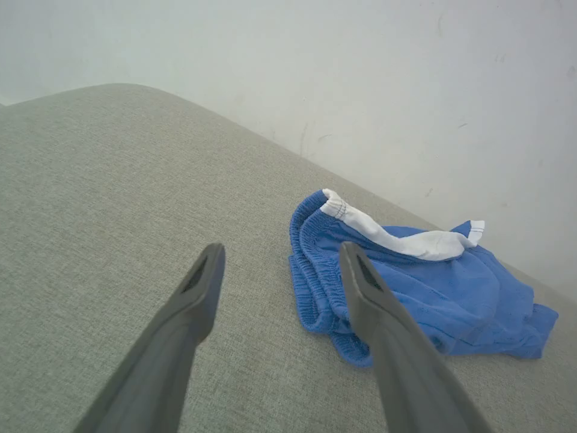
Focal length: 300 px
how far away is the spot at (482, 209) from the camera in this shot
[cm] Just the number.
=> 54.6
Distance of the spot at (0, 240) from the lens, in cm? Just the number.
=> 18.4
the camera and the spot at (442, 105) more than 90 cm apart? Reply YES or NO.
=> NO
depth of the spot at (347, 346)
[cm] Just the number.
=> 18.9
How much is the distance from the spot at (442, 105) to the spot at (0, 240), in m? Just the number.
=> 0.561
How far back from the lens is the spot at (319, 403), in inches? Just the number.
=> 6.9
